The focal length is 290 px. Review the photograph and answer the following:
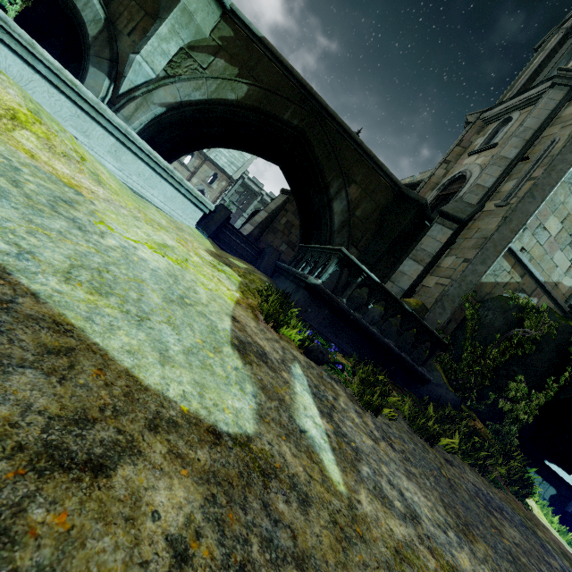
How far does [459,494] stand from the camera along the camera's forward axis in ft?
12.2

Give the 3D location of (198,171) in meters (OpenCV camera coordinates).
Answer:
(-11.77, -15.51, 38.62)

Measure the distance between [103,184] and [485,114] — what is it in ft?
58.1

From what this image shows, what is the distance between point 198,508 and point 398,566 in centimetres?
153

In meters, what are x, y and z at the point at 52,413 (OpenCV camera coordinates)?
(-0.82, 0.45, 1.01)

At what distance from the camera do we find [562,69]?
35.1 feet

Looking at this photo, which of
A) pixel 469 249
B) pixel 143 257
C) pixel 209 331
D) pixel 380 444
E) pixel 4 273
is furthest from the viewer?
pixel 469 249

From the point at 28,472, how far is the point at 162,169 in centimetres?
706

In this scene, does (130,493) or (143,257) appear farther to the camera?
(143,257)

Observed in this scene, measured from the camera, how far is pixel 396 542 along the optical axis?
200cm

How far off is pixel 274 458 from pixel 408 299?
8635 millimetres

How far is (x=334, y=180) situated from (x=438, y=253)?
14.8 ft

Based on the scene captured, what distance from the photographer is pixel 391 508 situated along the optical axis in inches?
93.0

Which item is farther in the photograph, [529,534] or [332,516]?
[529,534]

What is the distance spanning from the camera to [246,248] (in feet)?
32.2

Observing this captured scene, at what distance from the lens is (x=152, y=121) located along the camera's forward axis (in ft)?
28.0

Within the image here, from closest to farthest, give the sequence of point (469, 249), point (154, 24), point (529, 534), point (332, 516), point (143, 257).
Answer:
point (332, 516) < point (143, 257) < point (529, 534) < point (154, 24) < point (469, 249)

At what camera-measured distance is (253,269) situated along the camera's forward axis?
829 cm

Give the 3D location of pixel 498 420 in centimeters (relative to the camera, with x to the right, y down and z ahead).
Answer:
(590, 374, 795)

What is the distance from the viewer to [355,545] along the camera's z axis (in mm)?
1659

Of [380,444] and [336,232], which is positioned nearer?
[380,444]

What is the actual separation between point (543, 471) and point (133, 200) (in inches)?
549

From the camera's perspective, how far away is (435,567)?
81.4 inches
